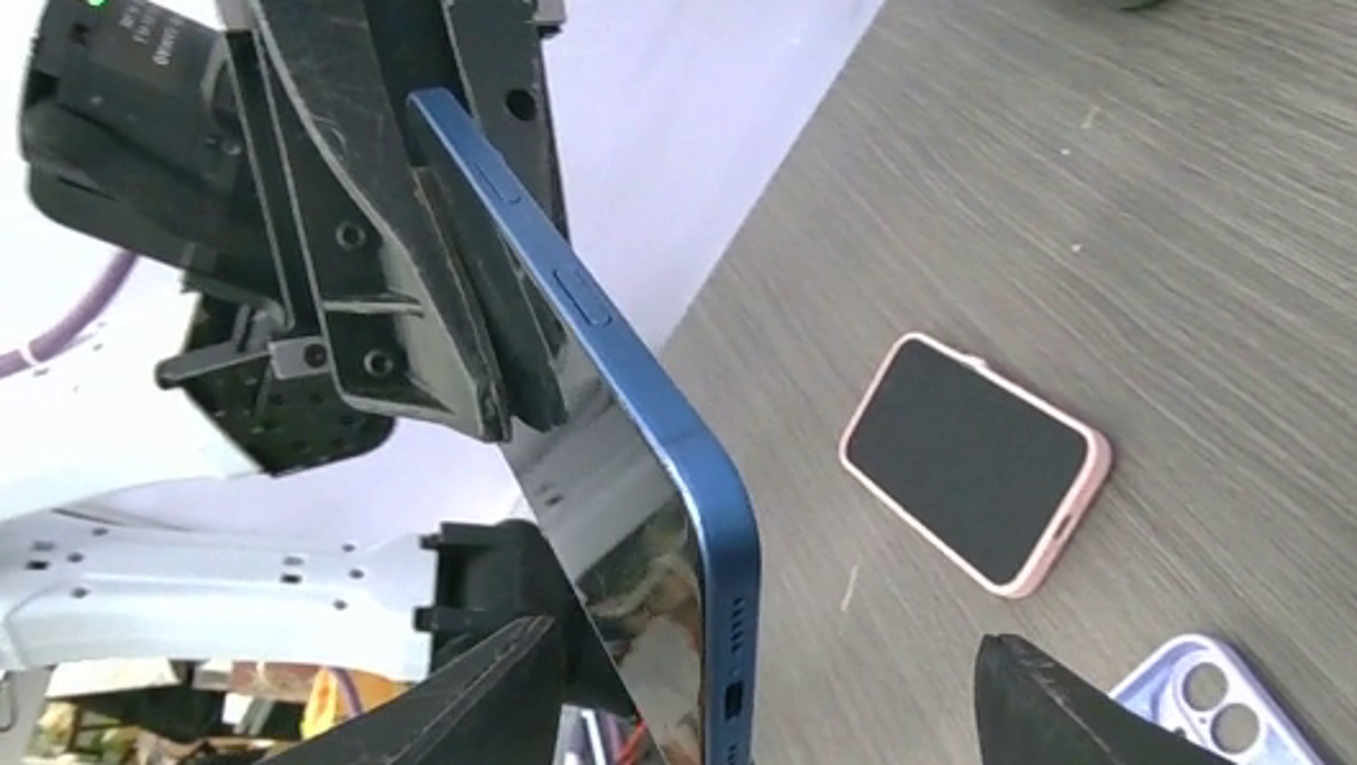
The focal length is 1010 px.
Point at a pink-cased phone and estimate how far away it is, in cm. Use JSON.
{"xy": [1078, 445], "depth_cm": 38.7}
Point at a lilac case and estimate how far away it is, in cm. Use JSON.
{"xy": [1171, 702], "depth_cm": 33.7}
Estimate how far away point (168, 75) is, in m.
0.27
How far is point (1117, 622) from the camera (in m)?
0.37
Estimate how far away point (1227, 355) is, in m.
0.36
